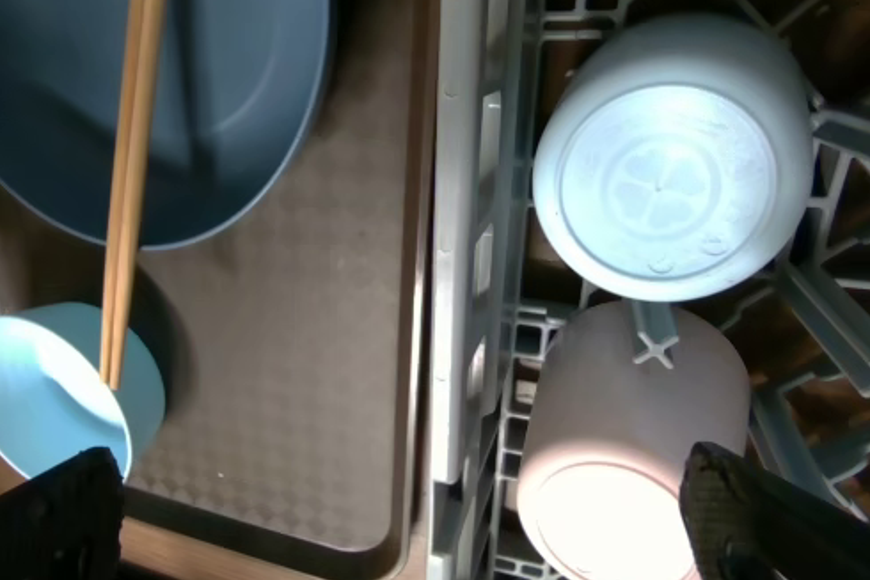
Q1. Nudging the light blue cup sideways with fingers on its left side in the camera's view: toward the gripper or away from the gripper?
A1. toward the gripper

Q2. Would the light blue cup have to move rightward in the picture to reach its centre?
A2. yes

